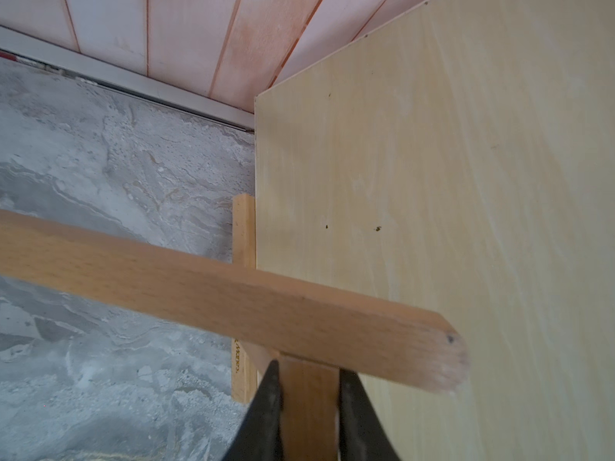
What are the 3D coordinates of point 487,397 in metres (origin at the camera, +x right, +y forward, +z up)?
(0.111, 0.157, -0.096)

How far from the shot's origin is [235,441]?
6.3 cm

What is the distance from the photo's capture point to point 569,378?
0.14m

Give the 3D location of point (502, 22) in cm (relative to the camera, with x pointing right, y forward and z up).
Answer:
(13.3, 17.1, 13.1)

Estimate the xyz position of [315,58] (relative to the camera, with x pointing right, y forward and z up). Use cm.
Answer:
(0.9, 29.2, 18.3)

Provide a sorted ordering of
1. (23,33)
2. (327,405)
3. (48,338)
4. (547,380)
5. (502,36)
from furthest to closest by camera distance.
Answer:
(23,33) > (48,338) > (502,36) > (547,380) > (327,405)

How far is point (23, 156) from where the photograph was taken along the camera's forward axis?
0.24 meters

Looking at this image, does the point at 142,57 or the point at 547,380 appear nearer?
the point at 547,380

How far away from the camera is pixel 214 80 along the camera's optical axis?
0.32m

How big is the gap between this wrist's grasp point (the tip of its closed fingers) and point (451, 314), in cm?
12.2

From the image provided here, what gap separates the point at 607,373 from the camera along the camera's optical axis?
130 millimetres

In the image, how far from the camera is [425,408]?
176 millimetres

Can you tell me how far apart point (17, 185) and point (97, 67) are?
0.14 m

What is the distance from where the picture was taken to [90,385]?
0.24m

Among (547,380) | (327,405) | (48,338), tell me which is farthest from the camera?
(48,338)

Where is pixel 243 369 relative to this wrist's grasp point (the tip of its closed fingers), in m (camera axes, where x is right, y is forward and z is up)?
(-0.063, 0.153, -0.074)

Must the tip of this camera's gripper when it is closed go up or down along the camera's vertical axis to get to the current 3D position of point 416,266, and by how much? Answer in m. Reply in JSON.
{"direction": "up", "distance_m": 0.025}

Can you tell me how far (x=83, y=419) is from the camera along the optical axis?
0.23m

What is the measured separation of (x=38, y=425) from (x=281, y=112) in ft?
1.10

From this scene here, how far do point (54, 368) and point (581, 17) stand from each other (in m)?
0.45

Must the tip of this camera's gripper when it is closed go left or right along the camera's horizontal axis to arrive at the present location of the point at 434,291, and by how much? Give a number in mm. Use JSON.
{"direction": "right", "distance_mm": 87}

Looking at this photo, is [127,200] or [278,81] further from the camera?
[278,81]

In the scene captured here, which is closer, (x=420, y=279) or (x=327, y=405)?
(x=327, y=405)

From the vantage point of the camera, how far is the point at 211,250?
303 mm

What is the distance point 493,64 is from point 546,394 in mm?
193

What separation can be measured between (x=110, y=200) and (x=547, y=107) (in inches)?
14.28

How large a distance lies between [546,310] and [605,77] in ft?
0.42
